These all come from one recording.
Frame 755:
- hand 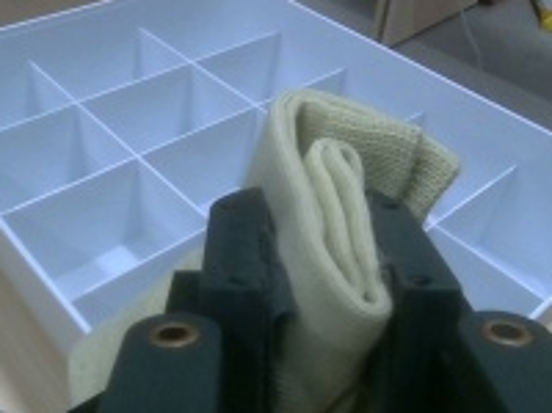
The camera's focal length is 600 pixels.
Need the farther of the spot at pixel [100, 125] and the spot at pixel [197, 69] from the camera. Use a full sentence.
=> Between the spot at pixel [100, 125] and the spot at pixel [197, 69], the object deeper in the scene is the spot at pixel [197, 69].
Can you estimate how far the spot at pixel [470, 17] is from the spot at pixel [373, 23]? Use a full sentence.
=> Taking depth into account, the spot at pixel [373, 23] and the spot at pixel [470, 17] are 0.535 metres apart.
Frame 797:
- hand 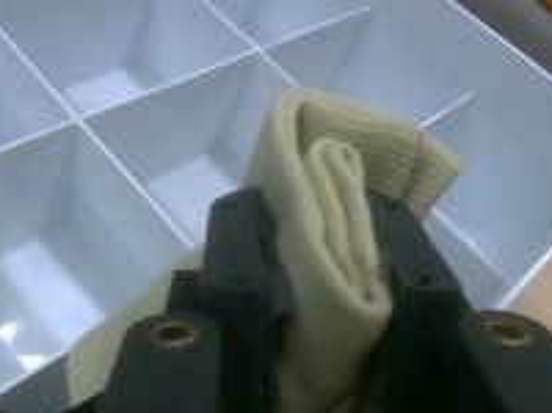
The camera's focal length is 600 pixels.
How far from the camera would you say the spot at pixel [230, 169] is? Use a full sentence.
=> The range from the camera to the spot at pixel [230, 169] is 0.260 metres.
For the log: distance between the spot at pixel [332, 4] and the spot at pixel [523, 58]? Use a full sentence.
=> The straight-line distance between the spot at pixel [332, 4] and the spot at pixel [523, 58] is 0.093 metres.
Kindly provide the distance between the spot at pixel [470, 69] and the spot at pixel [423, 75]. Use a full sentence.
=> Measured in 3D, the distance from the spot at pixel [470, 69] to the spot at pixel [423, 75] is 0.021 metres.
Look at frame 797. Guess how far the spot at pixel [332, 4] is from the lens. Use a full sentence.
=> The camera sees the spot at pixel [332, 4] at a depth of 0.286 metres.
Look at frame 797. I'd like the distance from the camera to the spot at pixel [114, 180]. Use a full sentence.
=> Seen from the camera, the spot at pixel [114, 180] lies at a depth of 0.179 metres.
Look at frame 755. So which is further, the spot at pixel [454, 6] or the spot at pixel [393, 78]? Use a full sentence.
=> Of the spot at pixel [454, 6] and the spot at pixel [393, 78], the one with the larger depth is the spot at pixel [454, 6].
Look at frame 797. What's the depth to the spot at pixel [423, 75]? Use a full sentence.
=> The spot at pixel [423, 75] lies at roughly 0.267 metres from the camera.
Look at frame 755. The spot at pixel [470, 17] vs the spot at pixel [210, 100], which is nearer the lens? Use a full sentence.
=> Of the spot at pixel [470, 17] and the spot at pixel [210, 100], nearest the camera position is the spot at pixel [210, 100].
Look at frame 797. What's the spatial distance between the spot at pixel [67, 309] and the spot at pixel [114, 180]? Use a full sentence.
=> In the real scene, the spot at pixel [67, 309] and the spot at pixel [114, 180] are separated by 0.053 metres, point to point.
